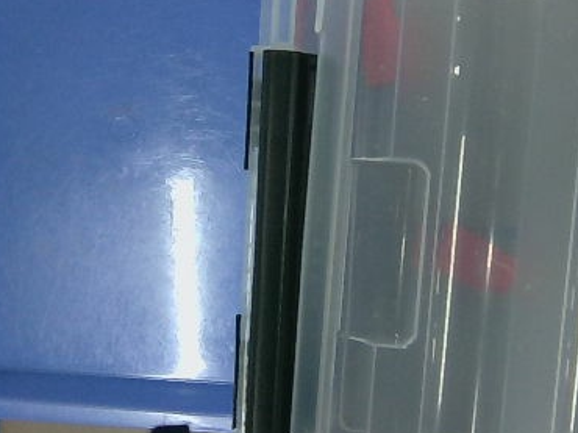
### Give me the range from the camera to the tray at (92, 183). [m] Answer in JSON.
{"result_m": 0.507}

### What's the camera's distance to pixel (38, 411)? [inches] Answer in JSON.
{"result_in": 20.0}

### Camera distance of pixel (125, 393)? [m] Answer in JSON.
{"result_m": 0.514}

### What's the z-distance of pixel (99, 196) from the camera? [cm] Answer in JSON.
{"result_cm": 50.7}

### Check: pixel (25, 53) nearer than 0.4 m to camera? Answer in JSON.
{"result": false}

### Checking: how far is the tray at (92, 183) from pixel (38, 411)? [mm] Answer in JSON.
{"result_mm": 154}

